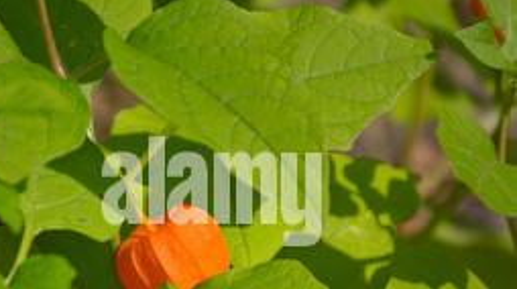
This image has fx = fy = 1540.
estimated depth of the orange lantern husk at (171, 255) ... 61.1 cm
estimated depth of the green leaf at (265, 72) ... 56.8 cm
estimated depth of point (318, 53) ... 63.2 cm
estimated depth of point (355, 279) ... 71.9 cm
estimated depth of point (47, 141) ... 54.9 cm
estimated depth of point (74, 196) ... 60.4 cm
